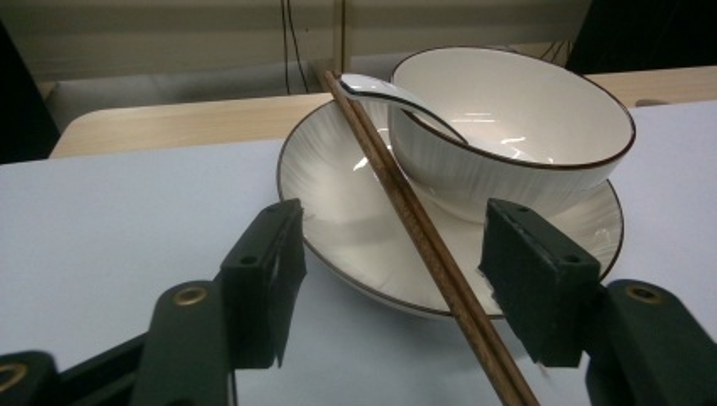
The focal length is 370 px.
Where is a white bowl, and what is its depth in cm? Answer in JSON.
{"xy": [547, 127], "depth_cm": 20.6}
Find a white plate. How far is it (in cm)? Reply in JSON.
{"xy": [354, 234], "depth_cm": 19.6}
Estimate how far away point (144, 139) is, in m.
0.29
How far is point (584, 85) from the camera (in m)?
0.20
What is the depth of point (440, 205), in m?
0.18
